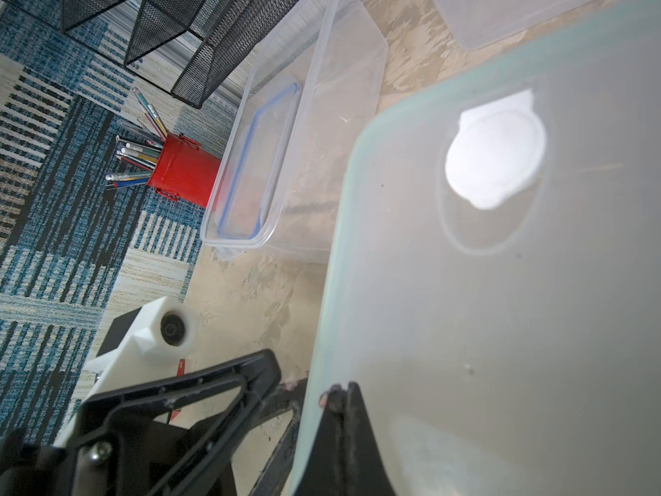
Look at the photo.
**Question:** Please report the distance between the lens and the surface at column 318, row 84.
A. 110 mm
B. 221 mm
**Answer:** B. 221 mm

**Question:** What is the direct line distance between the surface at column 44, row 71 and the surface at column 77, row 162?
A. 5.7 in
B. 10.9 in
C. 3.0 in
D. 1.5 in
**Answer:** A. 5.7 in

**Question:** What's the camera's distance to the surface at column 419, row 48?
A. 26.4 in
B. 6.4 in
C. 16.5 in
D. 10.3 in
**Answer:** D. 10.3 in

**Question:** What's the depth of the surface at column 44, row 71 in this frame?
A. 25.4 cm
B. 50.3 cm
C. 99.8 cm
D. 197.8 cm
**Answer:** B. 50.3 cm

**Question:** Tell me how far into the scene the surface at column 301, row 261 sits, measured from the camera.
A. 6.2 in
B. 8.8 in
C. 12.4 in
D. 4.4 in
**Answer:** C. 12.4 in

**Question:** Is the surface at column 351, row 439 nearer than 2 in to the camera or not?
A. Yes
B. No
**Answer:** B. No

